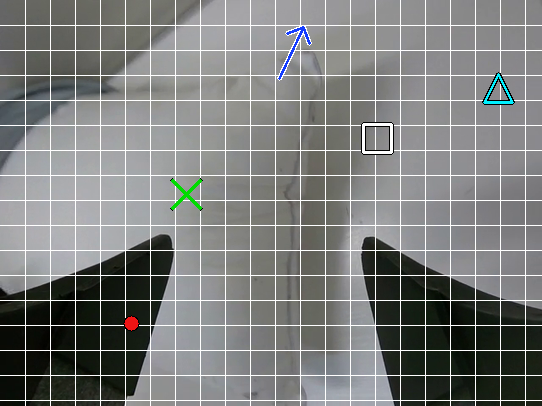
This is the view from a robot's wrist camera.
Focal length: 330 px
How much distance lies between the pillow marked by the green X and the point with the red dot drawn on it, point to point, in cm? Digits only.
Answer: 17.4
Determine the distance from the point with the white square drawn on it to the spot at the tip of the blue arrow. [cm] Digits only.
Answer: 16.9
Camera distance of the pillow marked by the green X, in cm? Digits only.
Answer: 27.5
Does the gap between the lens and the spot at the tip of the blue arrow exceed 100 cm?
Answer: nope
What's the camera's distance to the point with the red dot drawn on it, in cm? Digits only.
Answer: 11.0
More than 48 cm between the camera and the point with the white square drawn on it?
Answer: nope
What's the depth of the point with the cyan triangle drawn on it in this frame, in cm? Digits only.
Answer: 30.9
